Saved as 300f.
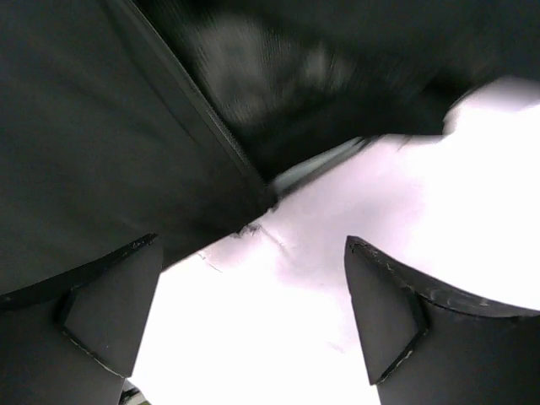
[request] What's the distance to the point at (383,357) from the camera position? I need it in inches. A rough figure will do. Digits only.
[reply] 4
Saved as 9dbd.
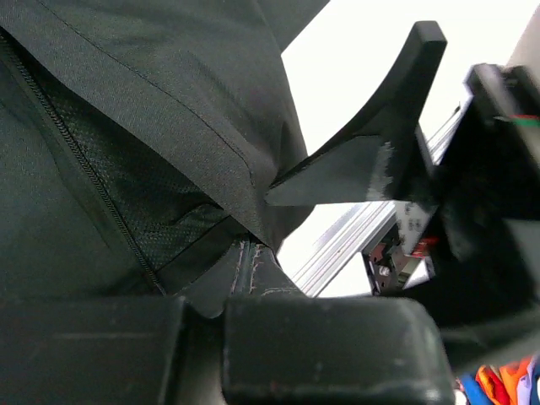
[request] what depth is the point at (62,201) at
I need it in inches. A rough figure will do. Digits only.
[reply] 7
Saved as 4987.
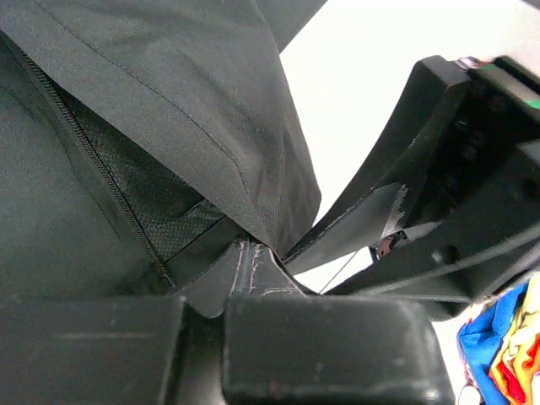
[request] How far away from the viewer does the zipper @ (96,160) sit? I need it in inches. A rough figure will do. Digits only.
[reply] 8
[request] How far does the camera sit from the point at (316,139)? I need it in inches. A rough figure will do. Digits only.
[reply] 13
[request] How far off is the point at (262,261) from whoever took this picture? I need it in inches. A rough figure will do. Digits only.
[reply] 4
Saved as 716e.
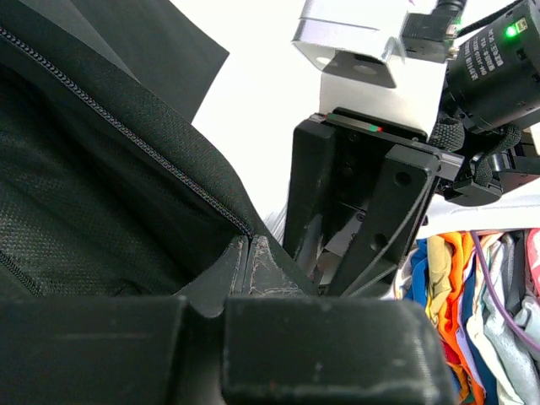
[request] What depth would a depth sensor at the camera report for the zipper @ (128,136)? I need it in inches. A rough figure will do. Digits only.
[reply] 5
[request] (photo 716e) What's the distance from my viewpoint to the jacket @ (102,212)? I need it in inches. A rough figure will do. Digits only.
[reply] 7
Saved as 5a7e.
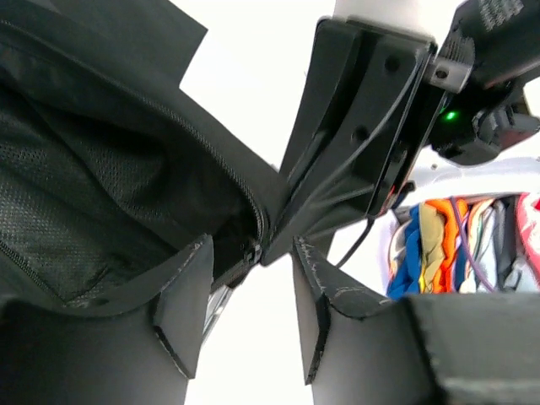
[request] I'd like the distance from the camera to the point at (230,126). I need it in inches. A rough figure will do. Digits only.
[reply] 17
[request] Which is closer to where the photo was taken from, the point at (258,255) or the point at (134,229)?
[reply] point at (258,255)
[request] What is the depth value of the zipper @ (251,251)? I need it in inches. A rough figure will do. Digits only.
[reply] 6
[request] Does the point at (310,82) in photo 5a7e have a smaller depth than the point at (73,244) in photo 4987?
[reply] Yep
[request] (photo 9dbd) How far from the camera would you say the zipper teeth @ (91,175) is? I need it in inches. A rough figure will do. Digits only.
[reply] 8
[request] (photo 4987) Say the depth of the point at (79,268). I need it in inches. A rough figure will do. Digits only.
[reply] 8
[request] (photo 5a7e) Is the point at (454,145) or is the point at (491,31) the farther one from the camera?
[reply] point at (454,145)
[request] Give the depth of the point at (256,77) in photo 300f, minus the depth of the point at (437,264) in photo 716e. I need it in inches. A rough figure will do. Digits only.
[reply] -19
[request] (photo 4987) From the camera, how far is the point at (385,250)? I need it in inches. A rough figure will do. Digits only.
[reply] 15
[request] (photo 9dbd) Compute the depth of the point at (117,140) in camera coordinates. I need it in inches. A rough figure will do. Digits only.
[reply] 8
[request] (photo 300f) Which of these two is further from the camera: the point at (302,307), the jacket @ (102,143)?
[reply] point at (302,307)
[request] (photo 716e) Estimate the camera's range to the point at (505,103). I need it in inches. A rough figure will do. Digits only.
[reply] 7
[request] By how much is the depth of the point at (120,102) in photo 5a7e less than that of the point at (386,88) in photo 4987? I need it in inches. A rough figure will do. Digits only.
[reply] 7
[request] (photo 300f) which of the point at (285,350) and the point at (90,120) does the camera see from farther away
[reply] point at (285,350)
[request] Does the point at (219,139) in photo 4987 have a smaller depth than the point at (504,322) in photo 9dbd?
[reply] Nope
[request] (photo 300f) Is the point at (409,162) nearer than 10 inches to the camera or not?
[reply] Yep
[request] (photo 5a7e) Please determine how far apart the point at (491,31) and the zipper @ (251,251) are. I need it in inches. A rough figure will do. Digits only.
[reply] 7
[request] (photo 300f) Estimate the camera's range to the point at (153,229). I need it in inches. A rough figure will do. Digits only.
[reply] 8
